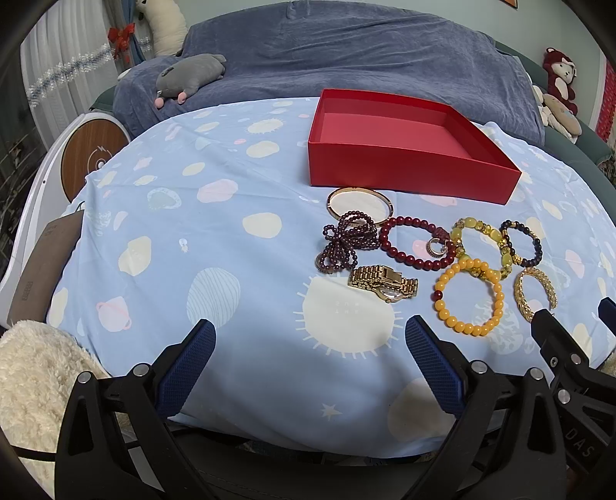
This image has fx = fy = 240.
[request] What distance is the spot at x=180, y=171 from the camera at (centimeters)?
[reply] The spot at x=180, y=171 sits about 27.8 centimeters away.
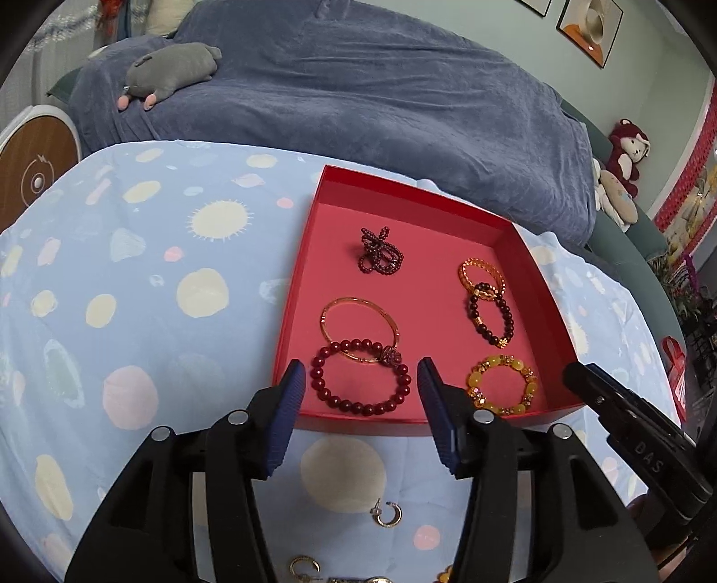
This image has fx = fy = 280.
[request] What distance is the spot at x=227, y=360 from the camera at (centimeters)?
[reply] The spot at x=227, y=360 sits about 16.5 centimeters away.
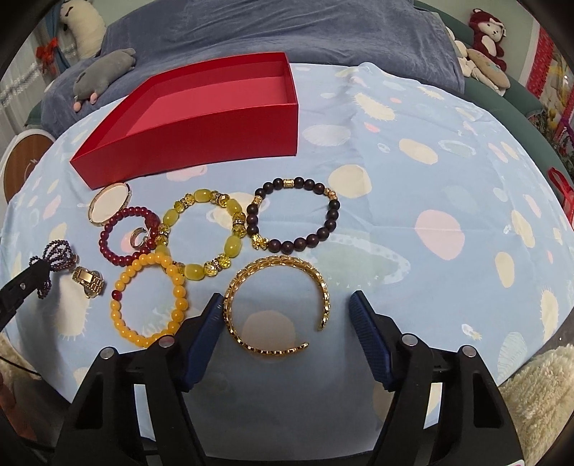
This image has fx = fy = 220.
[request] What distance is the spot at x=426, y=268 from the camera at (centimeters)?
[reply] The spot at x=426, y=268 sits about 12.6 centimeters away.
